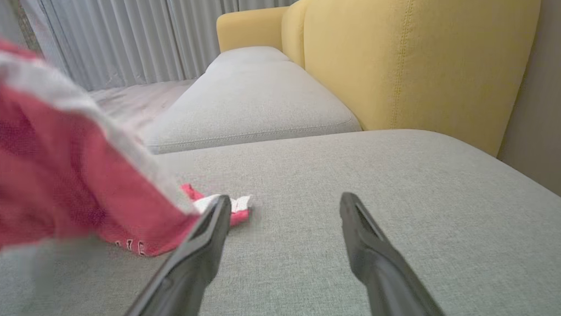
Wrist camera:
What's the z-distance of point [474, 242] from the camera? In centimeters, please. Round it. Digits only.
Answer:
22
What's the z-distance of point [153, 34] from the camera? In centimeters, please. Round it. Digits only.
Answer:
343
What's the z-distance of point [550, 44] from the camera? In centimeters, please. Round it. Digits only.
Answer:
52
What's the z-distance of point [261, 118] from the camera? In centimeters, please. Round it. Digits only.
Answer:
66
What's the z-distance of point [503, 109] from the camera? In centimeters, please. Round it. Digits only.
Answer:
59
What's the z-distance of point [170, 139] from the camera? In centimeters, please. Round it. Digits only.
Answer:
63
